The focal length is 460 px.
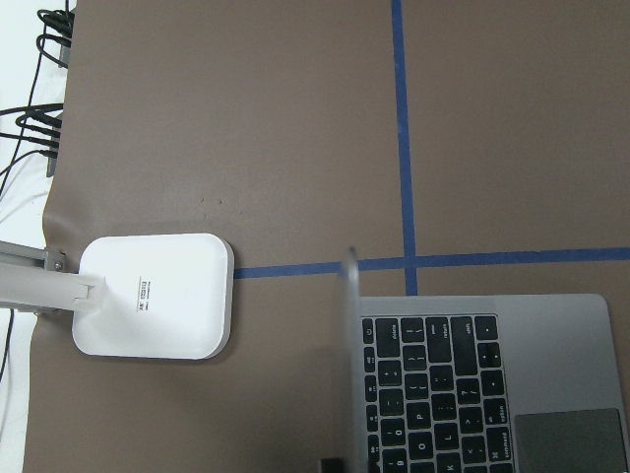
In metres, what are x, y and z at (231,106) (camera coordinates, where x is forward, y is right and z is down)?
(0.482, -0.088, -0.139)

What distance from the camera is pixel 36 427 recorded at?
0.467 metres

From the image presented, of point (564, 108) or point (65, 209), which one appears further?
point (65, 209)

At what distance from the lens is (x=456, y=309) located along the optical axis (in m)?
0.377

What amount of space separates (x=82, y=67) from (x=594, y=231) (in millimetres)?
573

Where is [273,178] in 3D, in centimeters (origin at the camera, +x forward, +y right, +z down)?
(45.3, -4.1, -5.9)

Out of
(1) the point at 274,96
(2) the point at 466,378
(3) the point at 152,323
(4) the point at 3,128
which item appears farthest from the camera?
(4) the point at 3,128

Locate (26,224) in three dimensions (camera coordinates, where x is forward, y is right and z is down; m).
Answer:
(0.618, -0.392, -0.019)

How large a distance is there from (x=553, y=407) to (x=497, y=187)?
180 millimetres

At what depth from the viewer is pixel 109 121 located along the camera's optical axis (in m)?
0.522

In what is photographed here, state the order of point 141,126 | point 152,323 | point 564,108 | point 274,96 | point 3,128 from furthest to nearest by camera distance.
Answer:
1. point 3,128
2. point 141,126
3. point 274,96
4. point 152,323
5. point 564,108

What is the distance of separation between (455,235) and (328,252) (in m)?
0.113

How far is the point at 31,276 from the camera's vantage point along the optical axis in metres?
0.379

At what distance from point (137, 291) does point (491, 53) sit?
404 mm

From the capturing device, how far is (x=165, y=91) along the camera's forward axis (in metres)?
0.509

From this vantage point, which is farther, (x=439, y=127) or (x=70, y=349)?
(x=70, y=349)

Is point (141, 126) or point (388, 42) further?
point (141, 126)

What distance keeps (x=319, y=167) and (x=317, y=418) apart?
22.9 centimetres

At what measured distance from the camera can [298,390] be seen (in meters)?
0.404

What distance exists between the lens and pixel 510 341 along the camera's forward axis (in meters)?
0.361

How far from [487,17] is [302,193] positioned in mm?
238

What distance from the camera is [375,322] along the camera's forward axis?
0.392 meters

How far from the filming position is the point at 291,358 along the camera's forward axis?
0.411 m
